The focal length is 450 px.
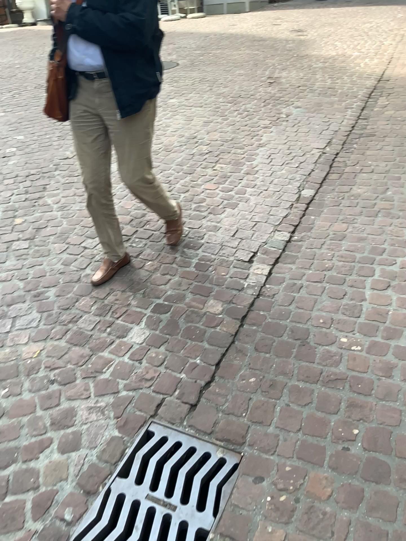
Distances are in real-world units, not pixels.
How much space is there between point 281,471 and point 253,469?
9 cm

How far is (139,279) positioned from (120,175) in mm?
541

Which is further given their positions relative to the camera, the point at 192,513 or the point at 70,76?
the point at 70,76

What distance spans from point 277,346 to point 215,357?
26 centimetres

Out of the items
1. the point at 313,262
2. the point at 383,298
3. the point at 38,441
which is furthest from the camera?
the point at 313,262

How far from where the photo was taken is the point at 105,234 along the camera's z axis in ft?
7.77

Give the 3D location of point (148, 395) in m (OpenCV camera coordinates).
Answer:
(-0.21, 0.51, 1.76)

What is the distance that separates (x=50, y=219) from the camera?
2.97 m

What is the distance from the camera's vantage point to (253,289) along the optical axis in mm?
2242

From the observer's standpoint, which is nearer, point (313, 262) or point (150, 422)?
point (150, 422)

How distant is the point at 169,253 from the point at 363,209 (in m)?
1.24

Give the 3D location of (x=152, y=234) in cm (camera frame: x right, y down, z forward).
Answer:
(-30, -18, 271)

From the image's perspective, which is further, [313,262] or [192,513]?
[313,262]

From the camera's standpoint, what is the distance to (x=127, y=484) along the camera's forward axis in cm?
148

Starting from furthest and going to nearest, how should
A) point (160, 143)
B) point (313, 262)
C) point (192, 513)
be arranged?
point (160, 143) → point (313, 262) → point (192, 513)

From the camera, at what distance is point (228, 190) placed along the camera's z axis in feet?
10.3

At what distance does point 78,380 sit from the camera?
5.98ft

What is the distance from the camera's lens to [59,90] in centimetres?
208

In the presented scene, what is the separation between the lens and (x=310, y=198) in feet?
9.82

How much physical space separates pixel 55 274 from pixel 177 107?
3.00 metres

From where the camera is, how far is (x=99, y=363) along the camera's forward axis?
74.7 inches

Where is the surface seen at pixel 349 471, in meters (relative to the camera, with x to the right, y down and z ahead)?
(0.46, 0.65, 1.40)

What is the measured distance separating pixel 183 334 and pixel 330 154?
2227mm
